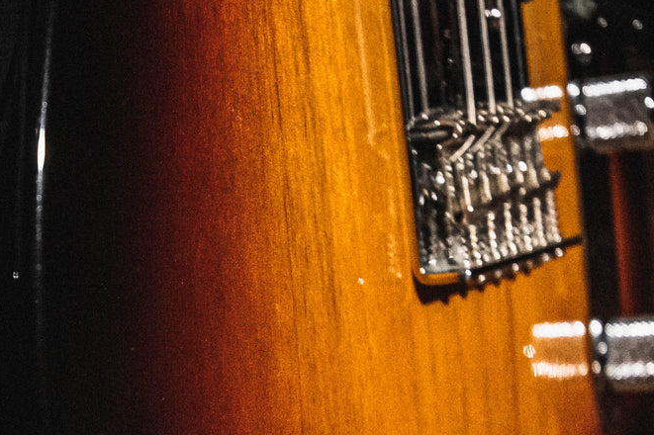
Question: Given the point at (612, 216) and the chrome bridge plate at (483, 194), return the one closer to the camera.
Answer: The chrome bridge plate at (483, 194).

Question: Given the point at (592, 80) and the point at (469, 286), return the one closer to the camera.
Answer: The point at (469, 286).

Question: How far is the chrome bridge plate at (483, 194) located from the point at (592, 80)?
Answer: Approx. 8.5 centimeters.

Question: i need the depth for the point at (505, 153)
Answer: Approx. 42.6 centimeters.

Question: What's the as-the-crow-flies distance from the point at (612, 216) to the point at (505, 153)?
Answer: Approx. 9.1 centimeters.

